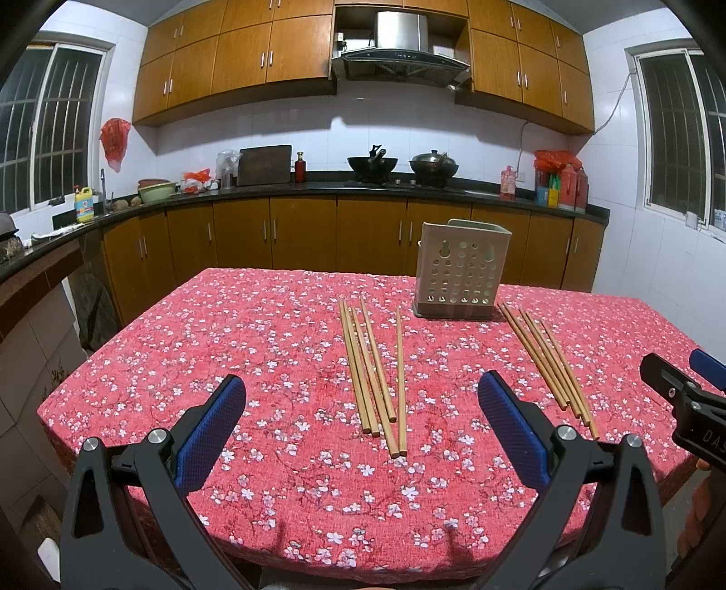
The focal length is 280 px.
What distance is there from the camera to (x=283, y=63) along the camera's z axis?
49.90 inches

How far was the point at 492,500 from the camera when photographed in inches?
6.02

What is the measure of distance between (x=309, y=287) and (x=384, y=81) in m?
1.93

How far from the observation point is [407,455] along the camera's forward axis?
0.20 m

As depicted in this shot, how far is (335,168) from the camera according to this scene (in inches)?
74.92

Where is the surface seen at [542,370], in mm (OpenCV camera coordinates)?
(229, 95, 292)

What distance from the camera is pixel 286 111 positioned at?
1.73m

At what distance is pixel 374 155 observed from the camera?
1.56 meters

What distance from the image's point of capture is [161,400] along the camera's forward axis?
223 mm

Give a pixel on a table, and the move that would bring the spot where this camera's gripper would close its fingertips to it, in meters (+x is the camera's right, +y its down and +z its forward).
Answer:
[190,344], offset (-0.228, 0.032, 0.189)

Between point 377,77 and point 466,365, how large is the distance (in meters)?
2.05

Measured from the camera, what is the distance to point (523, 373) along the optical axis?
0.29 meters

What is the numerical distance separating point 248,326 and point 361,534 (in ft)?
1.02

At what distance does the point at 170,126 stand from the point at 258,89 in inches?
40.31

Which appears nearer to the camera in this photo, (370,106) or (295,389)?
(295,389)

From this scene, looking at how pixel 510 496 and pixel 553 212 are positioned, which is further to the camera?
pixel 553 212

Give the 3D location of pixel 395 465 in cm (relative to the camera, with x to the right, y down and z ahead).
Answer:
(2.7, 13.6, 19.1)

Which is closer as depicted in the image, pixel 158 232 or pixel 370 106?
pixel 158 232
